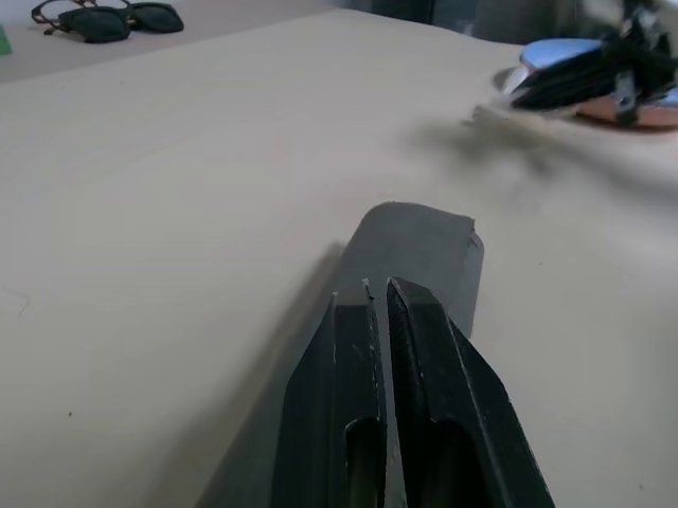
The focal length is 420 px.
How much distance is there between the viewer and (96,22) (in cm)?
47.3

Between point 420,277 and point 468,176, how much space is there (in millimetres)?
153

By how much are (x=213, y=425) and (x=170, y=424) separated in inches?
0.58

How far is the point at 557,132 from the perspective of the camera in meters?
0.358

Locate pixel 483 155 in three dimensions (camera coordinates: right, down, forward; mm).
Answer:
(108, -76, 317)

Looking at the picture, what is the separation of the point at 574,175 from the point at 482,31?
64.8cm

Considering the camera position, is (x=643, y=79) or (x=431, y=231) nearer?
(x=431, y=231)

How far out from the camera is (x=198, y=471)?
130 millimetres

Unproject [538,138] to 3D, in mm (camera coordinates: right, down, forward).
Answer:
(164, -98, 346)

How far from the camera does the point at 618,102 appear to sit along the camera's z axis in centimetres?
27.5

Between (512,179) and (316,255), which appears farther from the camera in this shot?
(512,179)

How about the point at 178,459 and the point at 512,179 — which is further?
the point at 512,179

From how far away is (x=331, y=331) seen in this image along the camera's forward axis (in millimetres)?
74

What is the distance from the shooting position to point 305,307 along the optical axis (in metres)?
0.190

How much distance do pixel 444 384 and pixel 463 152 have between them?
283 mm

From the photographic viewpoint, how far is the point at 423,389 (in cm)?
6.3

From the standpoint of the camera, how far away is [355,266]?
6.94 inches

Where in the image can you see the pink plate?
[659,116]
